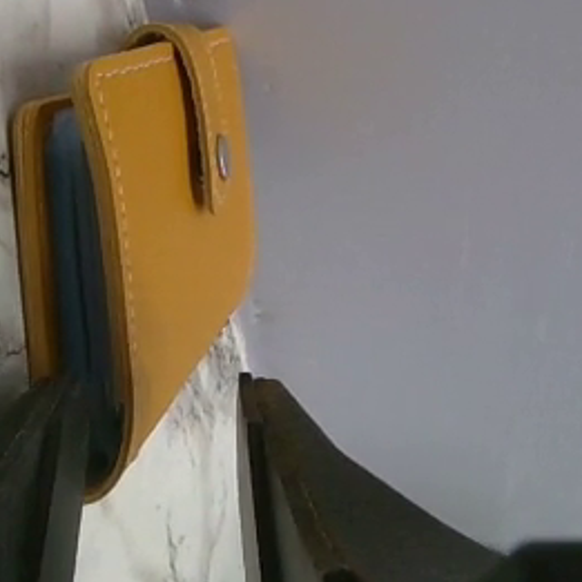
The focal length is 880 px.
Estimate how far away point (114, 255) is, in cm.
14.1
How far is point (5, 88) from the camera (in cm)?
14.0
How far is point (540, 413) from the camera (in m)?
0.338
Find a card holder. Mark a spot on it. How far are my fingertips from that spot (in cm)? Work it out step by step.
Where the fingertips would meet: pixel (159, 396), depth ≈ 14.9 cm
Card holder: pixel (134, 212), depth ≈ 14.7 cm
Ahead = object depth − fingertip depth = 14.7 − 14.9 = -0.2 cm
Right of the fingertips ≈ -0.4 cm
Down from the fingertips ≈ -3.1 cm
Straight-line distance = √(ahead² + right² + down²) = √((-0.2)² + (-0.4)² + (-3.1)²) = 3.1 cm
